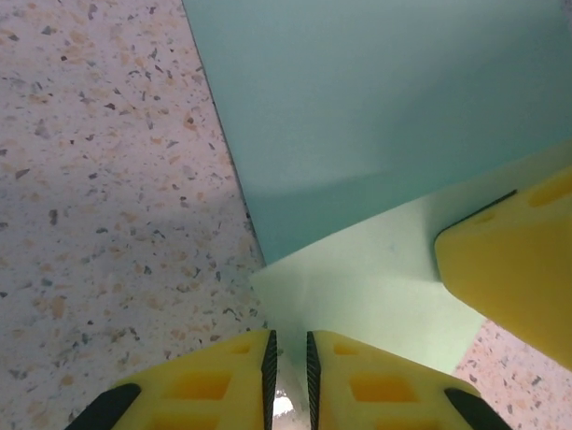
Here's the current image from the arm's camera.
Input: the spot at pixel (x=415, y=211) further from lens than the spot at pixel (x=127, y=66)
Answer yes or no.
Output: yes
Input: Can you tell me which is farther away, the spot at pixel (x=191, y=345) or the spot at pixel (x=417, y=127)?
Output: spot at pixel (x=417, y=127)
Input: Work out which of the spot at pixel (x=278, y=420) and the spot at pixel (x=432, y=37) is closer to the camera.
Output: spot at pixel (x=278, y=420)
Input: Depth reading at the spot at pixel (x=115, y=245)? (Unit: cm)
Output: 10.5
